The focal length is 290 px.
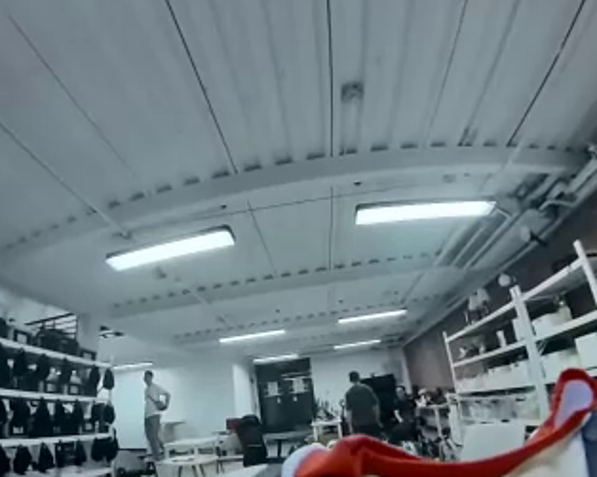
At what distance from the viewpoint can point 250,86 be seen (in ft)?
5.647

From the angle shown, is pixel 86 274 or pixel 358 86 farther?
pixel 86 274

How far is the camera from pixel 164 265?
3.276 metres

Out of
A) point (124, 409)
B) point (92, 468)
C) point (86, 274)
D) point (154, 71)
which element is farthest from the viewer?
point (124, 409)

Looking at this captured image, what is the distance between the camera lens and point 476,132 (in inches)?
84.87

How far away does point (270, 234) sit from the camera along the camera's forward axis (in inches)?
121.66

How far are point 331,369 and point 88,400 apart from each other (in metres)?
4.234

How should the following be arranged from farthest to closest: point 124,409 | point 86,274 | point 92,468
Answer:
point 124,409
point 86,274
point 92,468

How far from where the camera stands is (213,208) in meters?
2.575

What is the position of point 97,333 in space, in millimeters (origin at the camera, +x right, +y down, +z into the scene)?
(-2934, 1228, 3450)

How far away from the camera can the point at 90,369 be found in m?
2.603

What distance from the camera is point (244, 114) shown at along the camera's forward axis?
1881 millimetres

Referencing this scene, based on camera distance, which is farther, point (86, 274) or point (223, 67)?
point (86, 274)

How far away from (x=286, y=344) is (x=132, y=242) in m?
3.284

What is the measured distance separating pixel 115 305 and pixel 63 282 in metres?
1.017

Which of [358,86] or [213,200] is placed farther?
[213,200]

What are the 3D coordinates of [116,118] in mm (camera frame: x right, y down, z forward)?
(-1129, -828, 1679)

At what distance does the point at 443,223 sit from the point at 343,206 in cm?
135.7

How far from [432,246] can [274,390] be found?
12.558 feet

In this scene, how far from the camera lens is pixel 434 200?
228.2 centimetres

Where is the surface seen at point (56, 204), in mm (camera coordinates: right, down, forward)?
(-2058, -421, 2083)

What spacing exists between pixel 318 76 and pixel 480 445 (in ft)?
8.059

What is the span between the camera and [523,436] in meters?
1.067
